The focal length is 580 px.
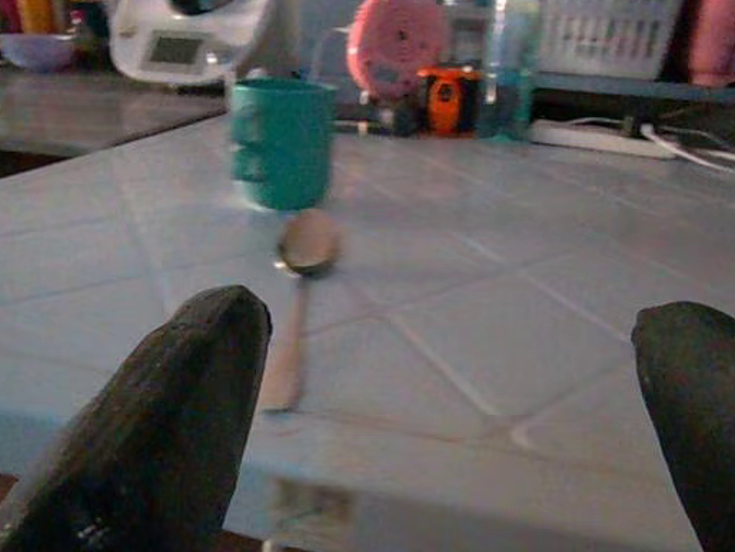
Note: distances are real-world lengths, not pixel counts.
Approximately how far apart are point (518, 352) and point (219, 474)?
0.225 m

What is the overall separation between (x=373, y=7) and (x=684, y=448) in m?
0.813

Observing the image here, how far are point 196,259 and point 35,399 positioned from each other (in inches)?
5.86

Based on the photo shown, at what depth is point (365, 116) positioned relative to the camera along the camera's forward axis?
776 mm

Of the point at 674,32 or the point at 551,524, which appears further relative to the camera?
the point at 674,32

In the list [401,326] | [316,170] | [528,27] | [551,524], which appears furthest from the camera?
[528,27]

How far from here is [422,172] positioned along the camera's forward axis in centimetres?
60.4

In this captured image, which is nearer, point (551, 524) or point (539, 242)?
point (551, 524)

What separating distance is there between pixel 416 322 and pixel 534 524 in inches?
5.35

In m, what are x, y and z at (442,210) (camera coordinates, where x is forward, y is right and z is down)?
(0.484, 0.063, -0.054)

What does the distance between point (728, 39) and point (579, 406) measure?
2.410 feet

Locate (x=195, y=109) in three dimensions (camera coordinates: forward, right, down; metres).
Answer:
(0.878, -0.257, -0.248)

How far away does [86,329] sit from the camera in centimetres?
28.4

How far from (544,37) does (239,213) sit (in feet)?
1.851

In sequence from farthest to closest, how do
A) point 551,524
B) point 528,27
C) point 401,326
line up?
point 528,27 > point 401,326 > point 551,524

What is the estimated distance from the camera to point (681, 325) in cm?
8.8

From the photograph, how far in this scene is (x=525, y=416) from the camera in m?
0.235

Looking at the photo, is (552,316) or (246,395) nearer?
(246,395)

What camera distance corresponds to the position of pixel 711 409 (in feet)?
0.246

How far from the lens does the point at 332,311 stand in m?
0.312

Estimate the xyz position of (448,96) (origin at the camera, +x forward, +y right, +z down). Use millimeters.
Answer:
(774, 108, -239)

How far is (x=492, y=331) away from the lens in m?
0.301

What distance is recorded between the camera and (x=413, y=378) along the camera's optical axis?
10.14 inches
